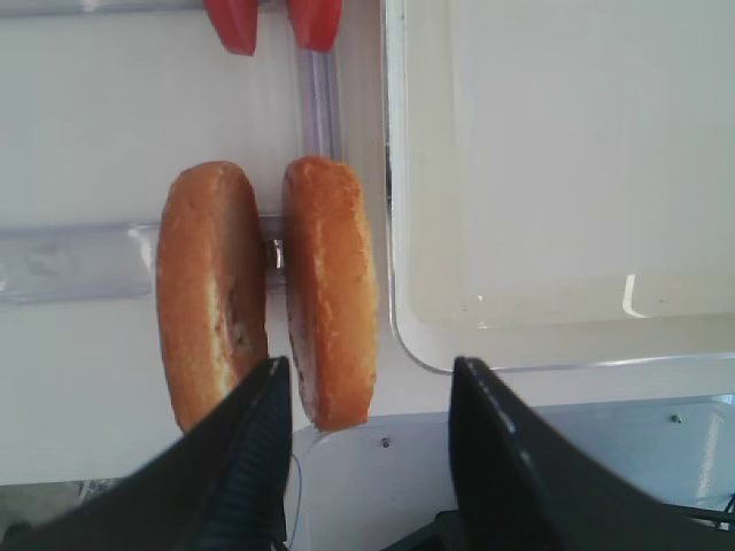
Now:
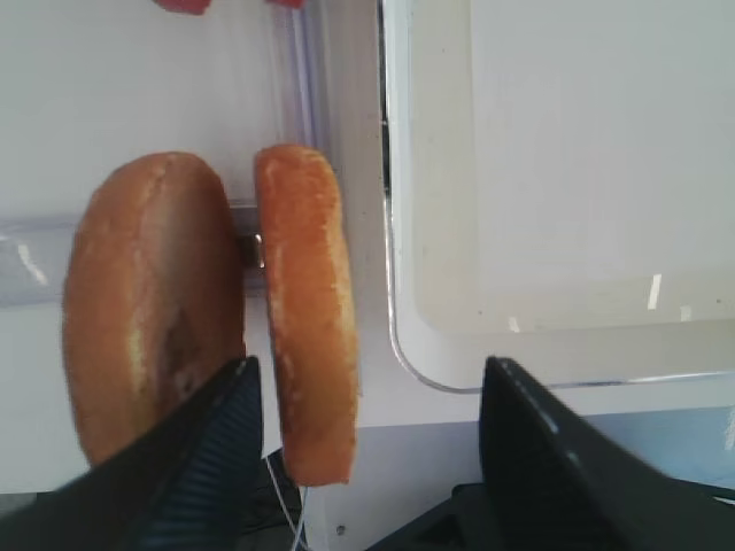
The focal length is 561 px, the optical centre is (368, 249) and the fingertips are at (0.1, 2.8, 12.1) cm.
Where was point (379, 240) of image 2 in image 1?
[380, 245]
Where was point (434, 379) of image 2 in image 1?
[428, 363]
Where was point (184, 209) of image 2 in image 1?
[235, 204]
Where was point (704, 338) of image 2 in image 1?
[652, 331]
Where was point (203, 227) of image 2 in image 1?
[245, 222]
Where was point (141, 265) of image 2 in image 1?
[214, 235]
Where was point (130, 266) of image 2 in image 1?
[207, 235]
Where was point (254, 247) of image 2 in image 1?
[273, 250]
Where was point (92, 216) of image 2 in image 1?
[175, 200]
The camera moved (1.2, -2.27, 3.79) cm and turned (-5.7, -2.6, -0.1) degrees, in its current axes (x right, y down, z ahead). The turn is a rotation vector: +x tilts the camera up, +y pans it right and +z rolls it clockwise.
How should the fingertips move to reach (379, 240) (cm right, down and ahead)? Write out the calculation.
Match in image 1: (380, 245)
Lens distortion: small
With the camera's turn undone = (380, 245) rotated by (5.7, 2.6, 0.1) degrees = (406, 189)
Shift in y = 189 − 240 = -51 px
Pixels from centre = 189 − 249 = -60 px
Depth = (focal length × move down − pixels from centre × move ahead) / shift = (561 × (-2.27) − (-60) × 3.79) / (-51) = (-1273.47 − (-227.4)) / (-51) = -1046.07 / (-51) = 20.5 cm
Right of the camera = (x − centre x) × depth / focal length = (379 − 368) × 20.5 / 561 = 0.4 cm
Down from the camera = (y − centre y) × depth / focal length = (240 − 249) × 20.5 / 561 = -0.3 cm
Offset = (right, down, depth) − fingertips = (0.4, -0.3, 20.5) − (0.1, 2.8, 12.1) = (0.3, -3.1, 8.4) cm
Between the fingers? no
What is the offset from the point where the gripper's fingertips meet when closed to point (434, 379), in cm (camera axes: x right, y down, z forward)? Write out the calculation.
Match in image 1: (428, 363)
Lens distortion: small
With the camera's turn undone = (428, 363) rotated by (5.7, 2.6, 0.1) degrees = (453, 306)
Shift in y = 306 − 379 = -73 px
Pixels from centre = 306 − 249 = 57 px
Depth = (focal length × move down − pixels from centre × move ahead) / shift = (561 × (-2.27) − 57 × 3.79) / (-73) = (-1273.47 − 216.03) / (-73) = -1489.5 / (-73) = 20.4 cm
Right of the camera = (x − centre x) × depth / focal length = (434 − 368) × 20.4 / 561 = 2.4 cm
Down from the camera = (y − centre y) × depth / focal length = (379 − 249) × 20.4 / 561 = 4.7 cm
Offset = (right, down, depth) − fingertips = (2.4, 4.7, 20.4) − (0.1, 2.8, 12.1) = (2.3, 1.9, 8.3) cm
Between the fingers? no
